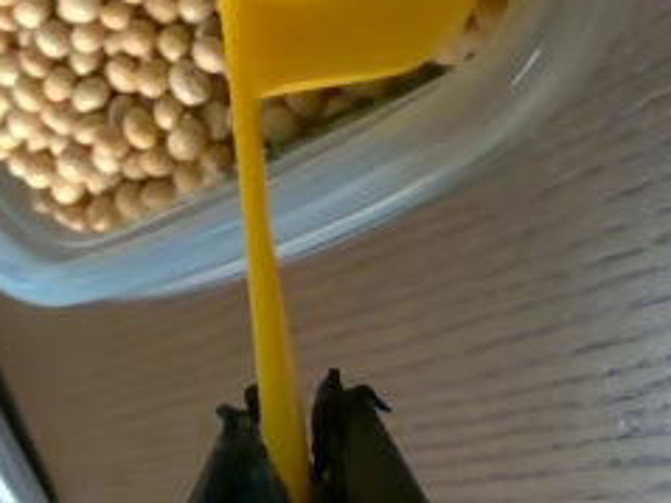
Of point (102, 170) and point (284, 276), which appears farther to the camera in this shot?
point (284, 276)

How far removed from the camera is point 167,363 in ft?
0.920

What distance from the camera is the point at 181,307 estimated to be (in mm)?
267

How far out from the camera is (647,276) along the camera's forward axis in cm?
18.0

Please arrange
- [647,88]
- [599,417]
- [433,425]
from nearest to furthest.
[647,88] < [599,417] < [433,425]

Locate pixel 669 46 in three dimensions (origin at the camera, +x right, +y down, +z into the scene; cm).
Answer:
(5.8, -3.6, 16.1)

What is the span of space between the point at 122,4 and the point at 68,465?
22.8cm

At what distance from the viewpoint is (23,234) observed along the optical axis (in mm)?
178

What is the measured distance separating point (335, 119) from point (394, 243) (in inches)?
3.30

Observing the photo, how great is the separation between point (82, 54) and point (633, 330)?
11.9 cm

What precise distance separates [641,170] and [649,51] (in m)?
0.022

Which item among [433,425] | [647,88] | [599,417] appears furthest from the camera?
[433,425]

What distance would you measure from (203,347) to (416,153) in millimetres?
164

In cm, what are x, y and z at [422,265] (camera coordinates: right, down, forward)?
(1.9, 0.3, 21.0)

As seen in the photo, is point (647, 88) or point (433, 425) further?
point (433, 425)

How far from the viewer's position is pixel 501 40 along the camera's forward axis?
0.103 m

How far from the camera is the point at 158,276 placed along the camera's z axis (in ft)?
0.501

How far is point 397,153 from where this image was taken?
116mm

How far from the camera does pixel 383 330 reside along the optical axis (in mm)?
224

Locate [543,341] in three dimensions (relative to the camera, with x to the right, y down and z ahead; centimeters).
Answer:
(4.4, 1.8, 19.9)

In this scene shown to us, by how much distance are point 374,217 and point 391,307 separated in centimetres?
9.7

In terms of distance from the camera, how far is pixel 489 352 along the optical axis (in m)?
0.208
